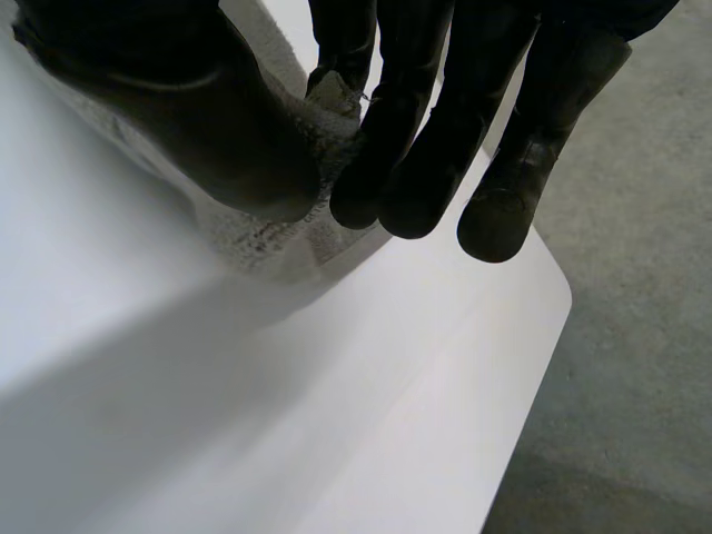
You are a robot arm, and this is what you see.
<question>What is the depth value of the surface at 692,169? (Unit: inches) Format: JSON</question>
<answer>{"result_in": 22.6}</answer>
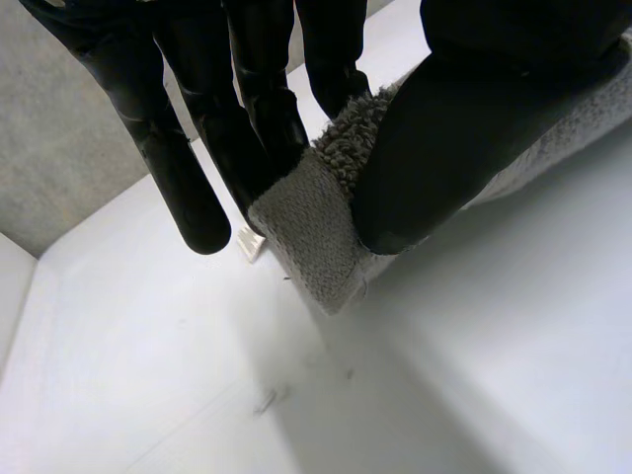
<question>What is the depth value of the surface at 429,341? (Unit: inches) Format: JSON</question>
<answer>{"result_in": 8.4}</answer>
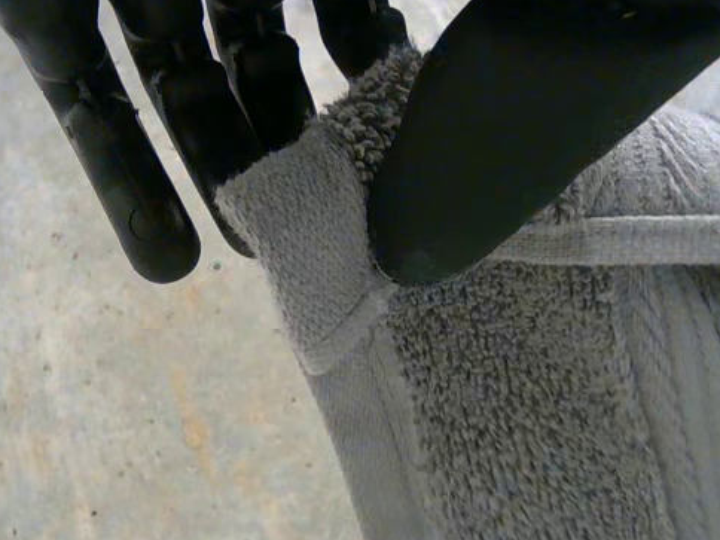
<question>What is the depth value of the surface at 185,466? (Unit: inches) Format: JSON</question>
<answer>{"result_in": 20.8}</answer>
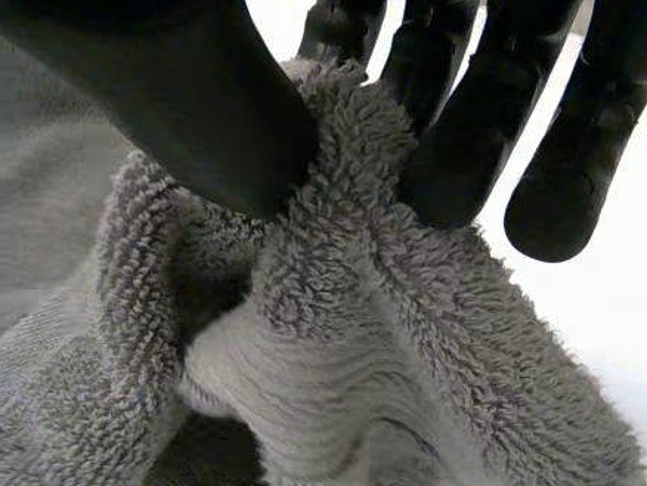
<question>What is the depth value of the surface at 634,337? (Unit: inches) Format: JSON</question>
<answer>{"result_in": 12.8}</answer>
